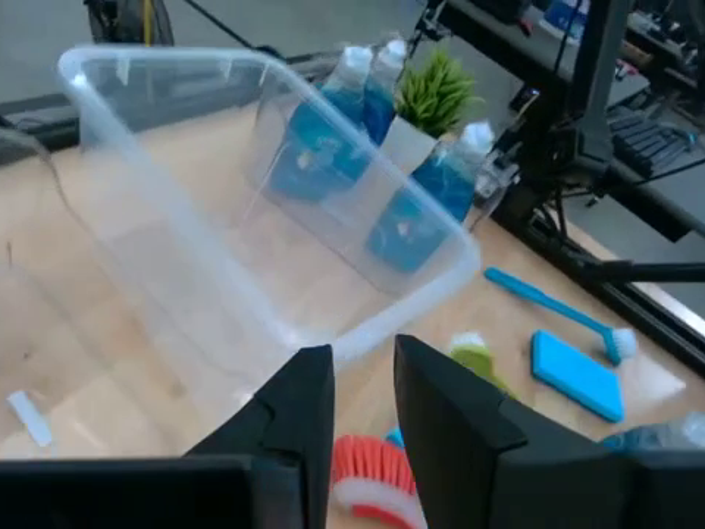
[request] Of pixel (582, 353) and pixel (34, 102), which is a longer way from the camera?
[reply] pixel (34, 102)
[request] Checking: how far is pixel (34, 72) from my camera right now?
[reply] 188.7cm
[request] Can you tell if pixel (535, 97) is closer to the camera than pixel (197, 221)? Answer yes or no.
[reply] no
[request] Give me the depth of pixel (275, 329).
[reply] 21.0cm
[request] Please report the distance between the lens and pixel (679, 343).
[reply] 67.8cm
